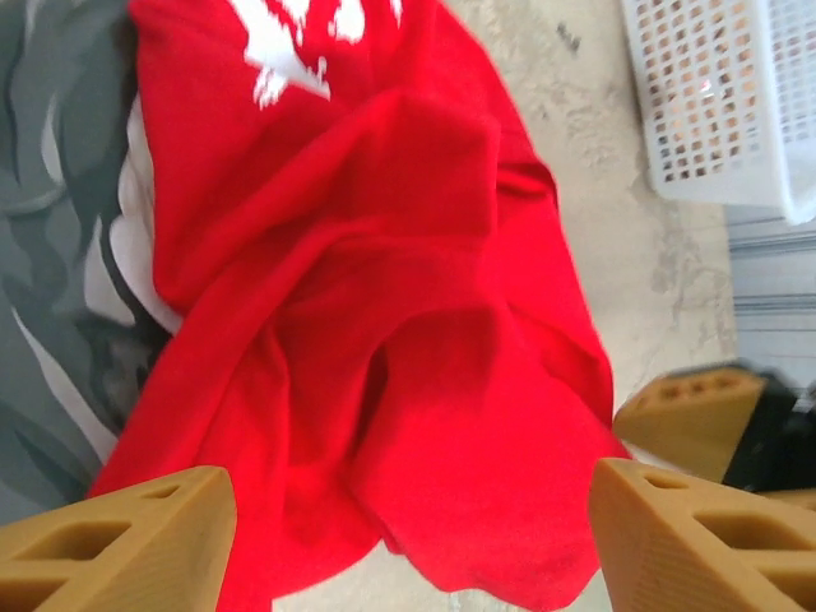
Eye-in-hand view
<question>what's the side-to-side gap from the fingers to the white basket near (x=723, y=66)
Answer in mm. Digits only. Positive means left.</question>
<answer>-231</answer>
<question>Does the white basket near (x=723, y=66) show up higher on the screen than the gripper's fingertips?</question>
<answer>yes</answer>
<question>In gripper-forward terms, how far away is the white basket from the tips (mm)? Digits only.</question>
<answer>330</answer>
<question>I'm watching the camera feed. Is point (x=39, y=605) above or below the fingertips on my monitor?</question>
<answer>below</answer>
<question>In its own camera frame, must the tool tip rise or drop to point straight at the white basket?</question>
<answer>up</answer>
